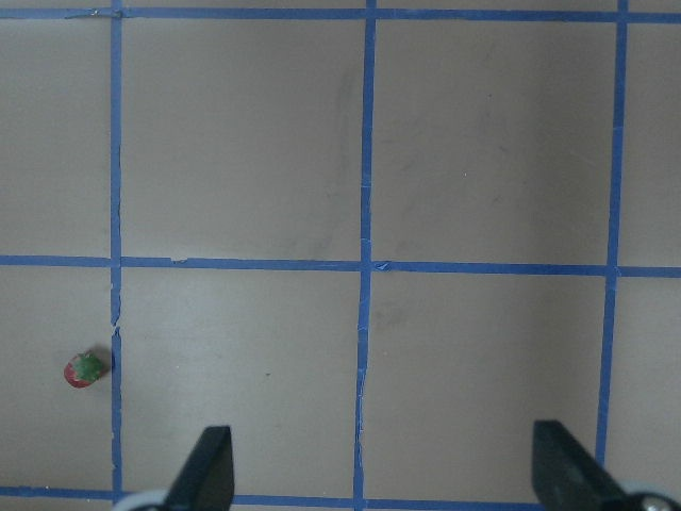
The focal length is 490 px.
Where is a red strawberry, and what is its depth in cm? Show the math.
Location: (86, 367)
Edges: (72, 359), (94, 381)
Span in pixels = √((94 - 72)² + (381 - 359)²) = 31 px
True span ≈ 3.0 cm
Depth = focal length · true span / span in pixels = 490 · 3.0 / 31 = 47.4 cm
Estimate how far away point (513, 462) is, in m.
0.487
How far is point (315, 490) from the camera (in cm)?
49.4
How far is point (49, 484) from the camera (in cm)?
49.9
